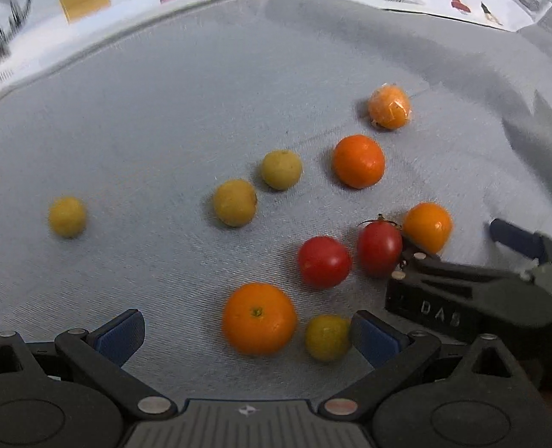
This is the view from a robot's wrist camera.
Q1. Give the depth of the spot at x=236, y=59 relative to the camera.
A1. Maybe 26.0 cm.

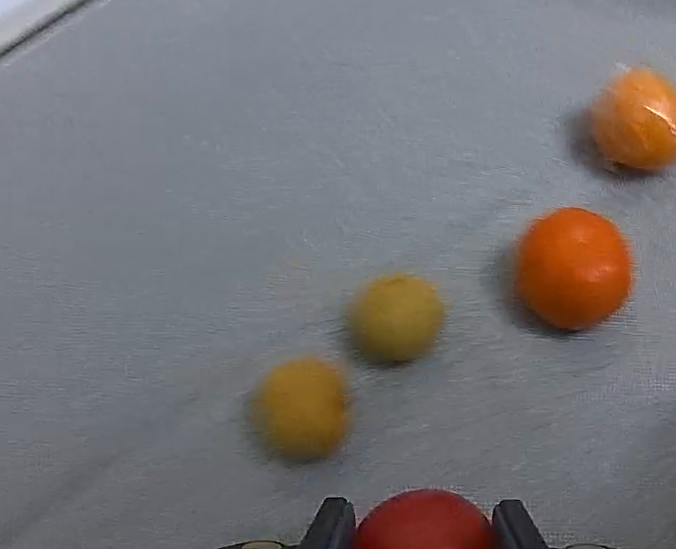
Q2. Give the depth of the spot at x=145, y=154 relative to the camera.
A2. Maybe 27.2 cm.

